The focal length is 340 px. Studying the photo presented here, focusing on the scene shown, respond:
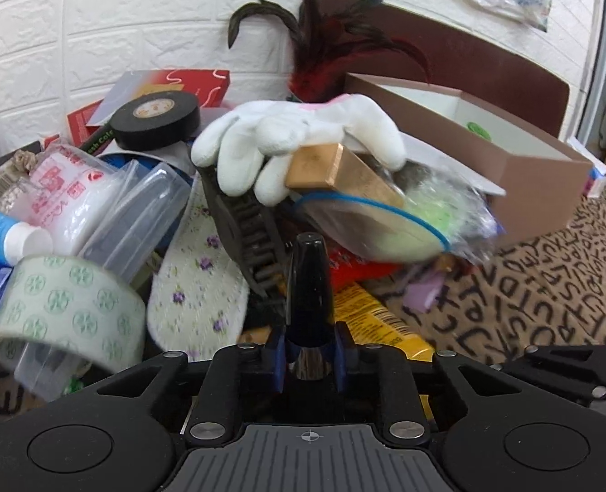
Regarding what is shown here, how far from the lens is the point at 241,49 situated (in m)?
0.391

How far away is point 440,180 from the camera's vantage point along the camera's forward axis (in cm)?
20.6

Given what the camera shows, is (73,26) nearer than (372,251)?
No

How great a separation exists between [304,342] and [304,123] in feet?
0.386

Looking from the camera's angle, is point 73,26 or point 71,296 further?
point 73,26

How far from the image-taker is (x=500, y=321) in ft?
0.819

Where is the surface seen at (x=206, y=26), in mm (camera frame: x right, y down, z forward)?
(-124, -281, 353)

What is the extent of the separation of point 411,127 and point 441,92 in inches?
10.33

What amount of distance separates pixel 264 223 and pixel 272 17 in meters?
0.349

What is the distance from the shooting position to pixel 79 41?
0.946ft

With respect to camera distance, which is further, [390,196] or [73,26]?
[73,26]

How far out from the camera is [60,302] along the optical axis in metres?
0.120

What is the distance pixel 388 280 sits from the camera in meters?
0.272

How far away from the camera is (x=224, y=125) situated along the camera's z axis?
0.571 ft

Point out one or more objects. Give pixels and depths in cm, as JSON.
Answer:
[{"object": "brown box", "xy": [534, 179], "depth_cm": 27.9}, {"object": "makeup brush", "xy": [308, 293], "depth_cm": 12.2}]

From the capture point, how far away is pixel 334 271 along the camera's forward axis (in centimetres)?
21.3

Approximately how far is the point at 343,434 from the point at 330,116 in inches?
7.72

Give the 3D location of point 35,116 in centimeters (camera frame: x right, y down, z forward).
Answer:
(-34.5, -16.9, 30.9)
